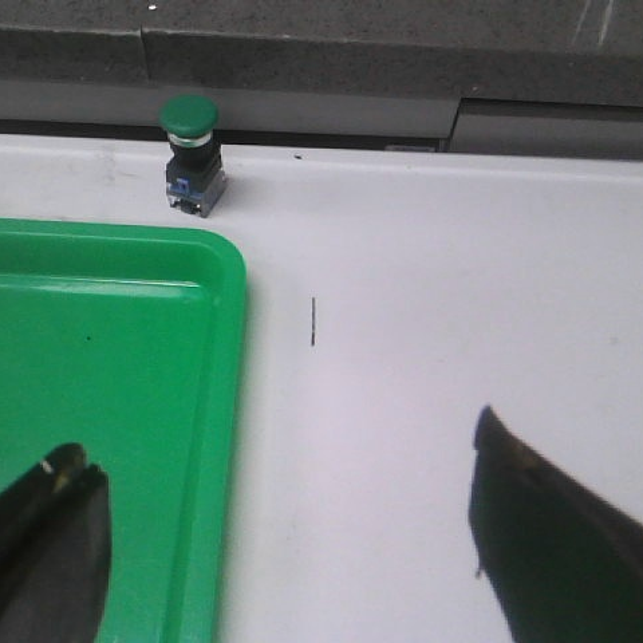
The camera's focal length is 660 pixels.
Question: Is the green tray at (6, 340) leftwards compared to the claw? Write 1 for yes and 0 for no.
Answer: 1

